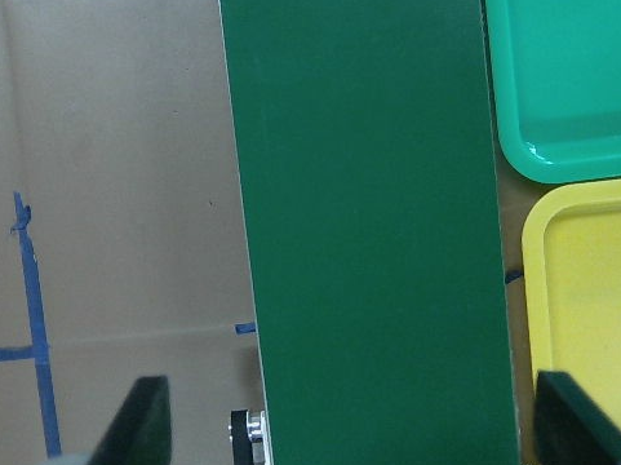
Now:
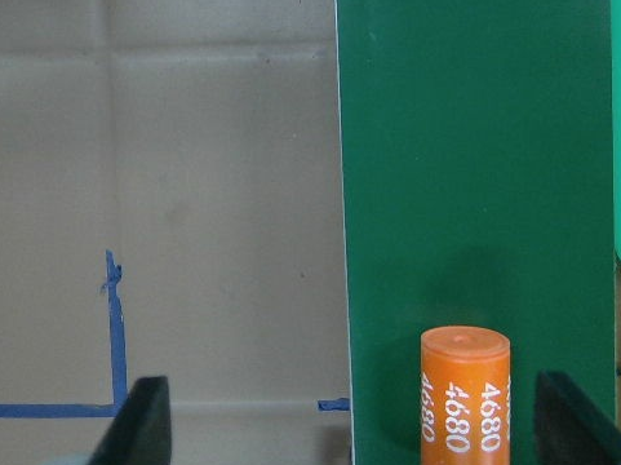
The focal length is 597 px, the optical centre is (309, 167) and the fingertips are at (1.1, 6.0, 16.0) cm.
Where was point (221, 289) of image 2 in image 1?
[132, 223]
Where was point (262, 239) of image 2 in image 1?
[169, 170]
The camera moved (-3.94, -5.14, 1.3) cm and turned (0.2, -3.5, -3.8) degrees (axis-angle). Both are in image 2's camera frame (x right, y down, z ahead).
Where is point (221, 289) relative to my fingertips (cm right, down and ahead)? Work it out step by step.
Match in image 1: (132, 223)
Lens distortion: small
Corrected for the turn = (132, 223) rotated by (-0.2, 3.5, 3.8) degrees = (168, 214)
Parallax in y = 214 - 289 = -75 px
Pixels from centre = 214 - 167 = 47 px
Depth = (focal length * move down - pixels from centre * move ahead) / parallax = (597 * (-5.14) - 47 * 1.3) / (-75) = (-3068.58 - 61.1) / (-75) = -3129.68 / (-75) = 41.7 cm
Right of the camera = (x - centre x) * depth / focal length = (221 - 309) * 41.7 / 597 = -6.1 cm
Down from the camera = (y - centre y) * depth / focal length = (289 - 167) * 41.7 / 597 = 8.5 cm
Offset = (right, down, depth) - fingertips = (-6.1, 8.5, 41.7) - (1.1, 6.0, 16.0) = (-7.2, 2.5, 25.7) cm
Between the fingers? no
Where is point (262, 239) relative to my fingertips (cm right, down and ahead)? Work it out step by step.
Match in image 1: (169, 170)
Lens distortion: small
Corrected for the turn = (169, 170) rotated by (-0.2, 3.5, 3.8) degrees = (207, 164)
Parallax in y = 164 - 239 = -75 px
Pixels from centre = 164 - 167 = -3 px
Depth = (focal length * move down - pixels from centre * move ahead) / parallax = (597 * (-5.14) - (-3) * 1.3) / (-75) = (-3068.58 - (-3.9)) / (-75) = -3064.68 / (-75) = 40.9 cm
Right of the camera = (x - centre x) * depth / focal length = (262 - 309) * 40.9 / 597 = -3.2 cm
Down from the camera = (y - centre y) * depth / focal length = (239 - 167) * 40.9 / 597 = 4.9 cm
Offset = (right, down, depth) - fingertips = (-3.2, 4.9, 40.9) - (1.1, 6.0, 16.0) = (-4.3, -1.1, 24.9) cm
Between the fingers? no
